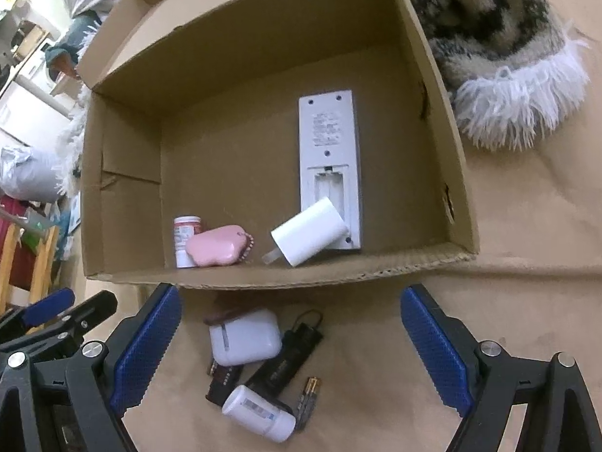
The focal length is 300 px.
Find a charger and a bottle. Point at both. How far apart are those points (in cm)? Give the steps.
Charger: at (307, 237), depth ≈ 18.0 cm
Bottle: at (181, 239), depth ≈ 26.2 cm
Difference across the image ≈ 11.2 cm
Depth difference = 26.2 - 18.0 = 8.2 cm
Total distance = √(difference across the image² + depth difference²) = √(11.2² + 8.2²) = 13.9 cm
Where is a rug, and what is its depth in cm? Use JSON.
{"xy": [480, 15], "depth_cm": 18.7}
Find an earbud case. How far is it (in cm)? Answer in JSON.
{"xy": [245, 337], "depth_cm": 20.5}
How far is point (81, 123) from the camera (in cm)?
39.1
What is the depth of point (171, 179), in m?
0.308
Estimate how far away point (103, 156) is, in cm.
24.3
